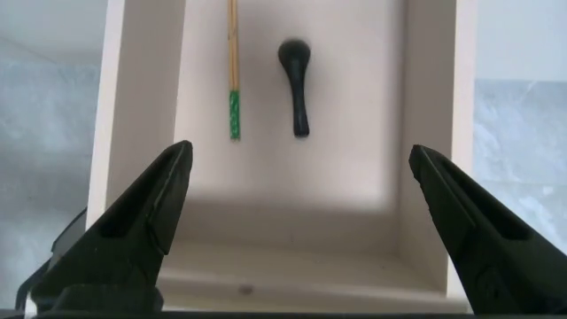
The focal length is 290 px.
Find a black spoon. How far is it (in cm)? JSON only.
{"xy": [294, 52], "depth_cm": 40.4}
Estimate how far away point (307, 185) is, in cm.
41.5
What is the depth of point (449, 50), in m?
0.30
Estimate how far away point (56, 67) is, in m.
0.70
